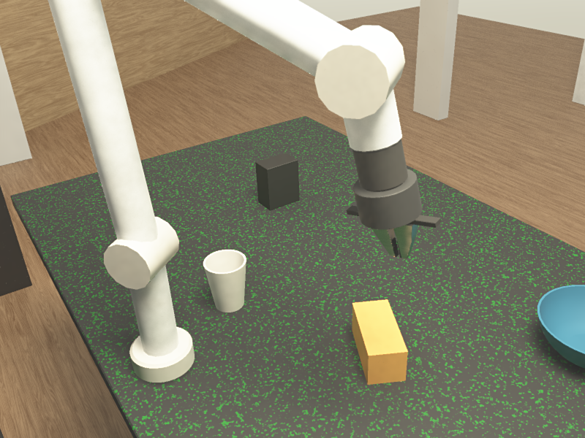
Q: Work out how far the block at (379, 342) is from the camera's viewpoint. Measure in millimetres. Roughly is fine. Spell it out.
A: eight hundred twelve millimetres
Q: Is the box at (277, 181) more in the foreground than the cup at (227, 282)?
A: no
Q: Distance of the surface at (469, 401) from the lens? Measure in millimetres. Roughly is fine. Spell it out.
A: seven hundred eighty-five millimetres
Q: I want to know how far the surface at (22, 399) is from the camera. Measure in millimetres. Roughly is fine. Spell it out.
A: one thousand seven hundred seventy-six millimetres
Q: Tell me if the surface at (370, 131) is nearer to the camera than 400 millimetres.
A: no
